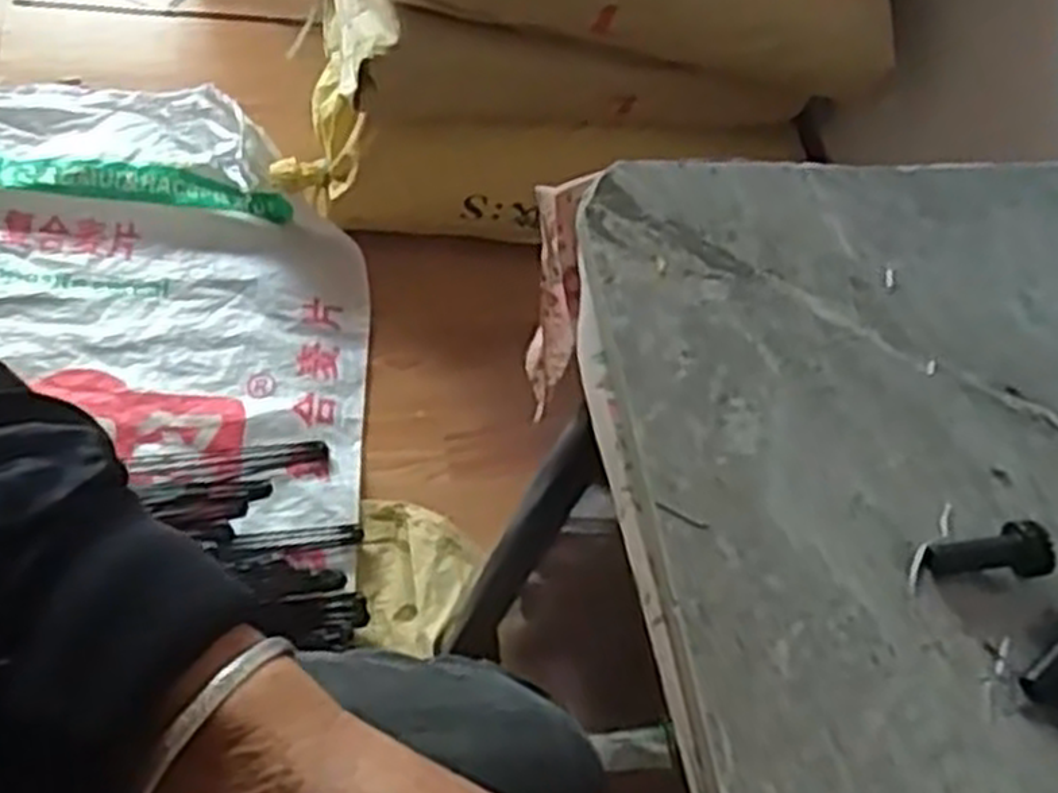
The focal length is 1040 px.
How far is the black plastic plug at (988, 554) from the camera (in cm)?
34.7
